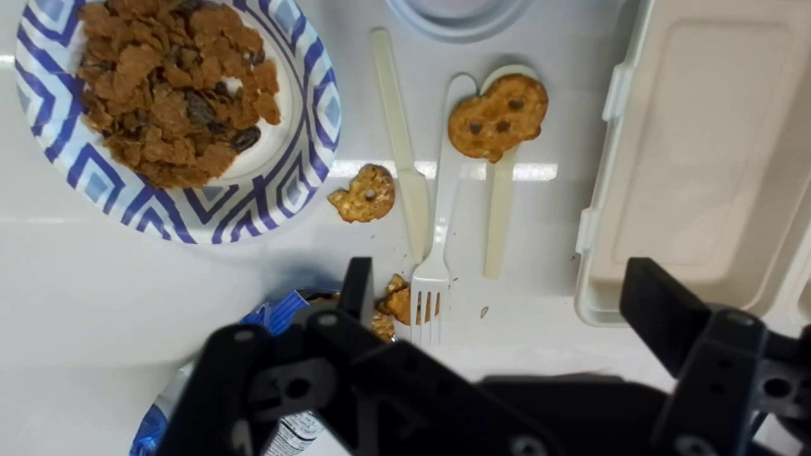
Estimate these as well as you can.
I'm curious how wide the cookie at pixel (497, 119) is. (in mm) The cookie at pixel (497, 119): about 36 millimeters.
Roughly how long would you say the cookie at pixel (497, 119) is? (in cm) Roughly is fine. My estimate is 6 centimeters.
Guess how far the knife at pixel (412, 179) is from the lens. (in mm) Around 295 millimeters.
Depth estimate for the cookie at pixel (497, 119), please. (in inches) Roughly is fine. I'd estimate 11 inches.
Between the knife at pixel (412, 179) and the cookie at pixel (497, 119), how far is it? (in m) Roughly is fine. It's about 0.06 meters.
